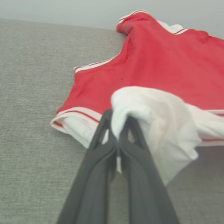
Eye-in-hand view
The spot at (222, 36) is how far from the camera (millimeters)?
It's about 564 millimeters away.
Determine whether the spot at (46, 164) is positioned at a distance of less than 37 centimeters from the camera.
yes
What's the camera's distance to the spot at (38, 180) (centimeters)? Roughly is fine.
Close to 17 centimeters.
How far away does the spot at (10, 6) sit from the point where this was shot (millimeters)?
That's 510 millimeters.
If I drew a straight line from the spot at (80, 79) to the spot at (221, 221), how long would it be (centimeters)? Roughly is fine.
Estimated: 19 centimeters.
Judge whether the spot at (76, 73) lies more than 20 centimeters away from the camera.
yes
